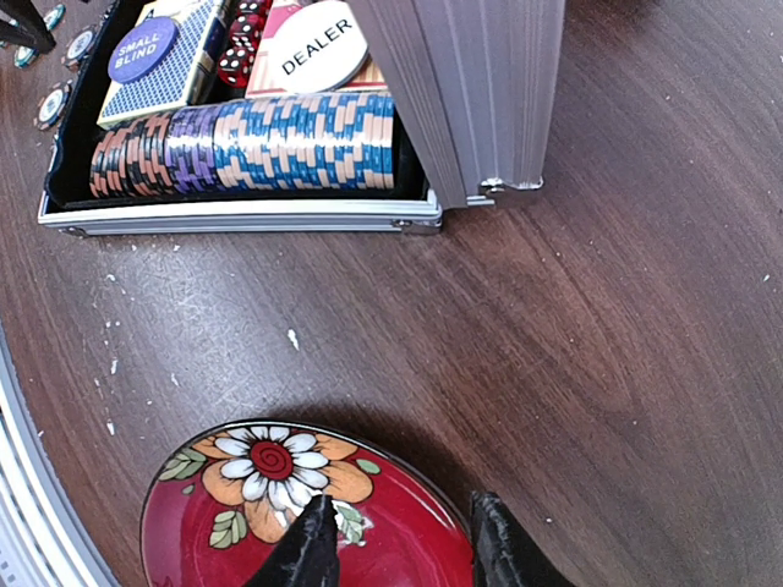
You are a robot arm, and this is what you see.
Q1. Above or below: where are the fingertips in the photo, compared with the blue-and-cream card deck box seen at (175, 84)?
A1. Below

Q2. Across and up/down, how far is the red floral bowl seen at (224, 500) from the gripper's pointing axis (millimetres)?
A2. 78 mm left; 59 mm down

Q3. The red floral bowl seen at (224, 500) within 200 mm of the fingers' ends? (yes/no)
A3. Yes

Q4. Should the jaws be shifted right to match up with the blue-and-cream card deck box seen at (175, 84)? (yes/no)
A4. No

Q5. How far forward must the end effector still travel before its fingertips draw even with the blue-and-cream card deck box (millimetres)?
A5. 132 mm

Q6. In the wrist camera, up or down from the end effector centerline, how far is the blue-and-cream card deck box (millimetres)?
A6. 113 mm up

